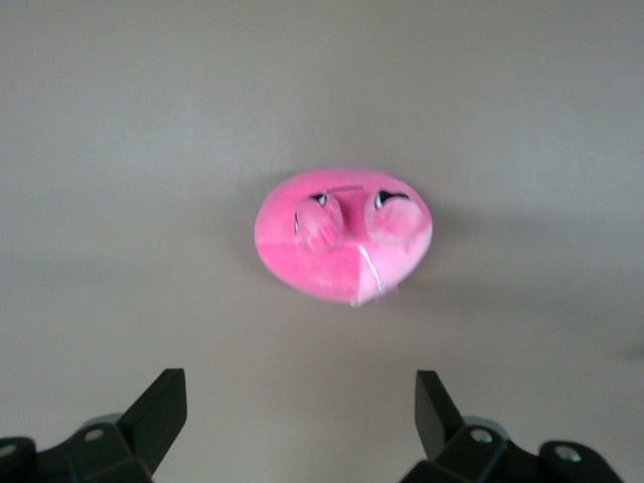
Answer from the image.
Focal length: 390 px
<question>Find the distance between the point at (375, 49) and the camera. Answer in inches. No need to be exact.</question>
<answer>Maybe 18 in.</answer>
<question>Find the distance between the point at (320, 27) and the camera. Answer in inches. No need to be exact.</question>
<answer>Maybe 18 in.</answer>
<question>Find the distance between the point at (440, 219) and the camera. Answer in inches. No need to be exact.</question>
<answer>Maybe 20 in.</answer>
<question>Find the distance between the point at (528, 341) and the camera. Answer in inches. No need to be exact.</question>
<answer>Maybe 21 in.</answer>
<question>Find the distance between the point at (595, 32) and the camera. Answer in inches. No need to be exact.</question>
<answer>Maybe 18 in.</answer>
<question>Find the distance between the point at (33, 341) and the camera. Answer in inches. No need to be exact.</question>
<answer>Maybe 21 in.</answer>
